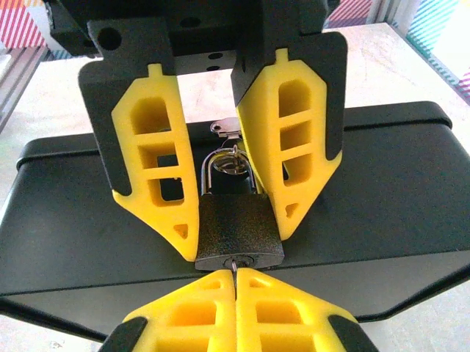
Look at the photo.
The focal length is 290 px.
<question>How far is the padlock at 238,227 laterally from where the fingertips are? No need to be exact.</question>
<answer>Roughly 1 mm right for the padlock at 238,227.</answer>
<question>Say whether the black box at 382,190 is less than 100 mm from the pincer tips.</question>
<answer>yes</answer>
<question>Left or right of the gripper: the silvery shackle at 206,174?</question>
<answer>Left for the silvery shackle at 206,174.</answer>
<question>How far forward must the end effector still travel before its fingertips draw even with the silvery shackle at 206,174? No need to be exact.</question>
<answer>Around 49 mm forward.</answer>
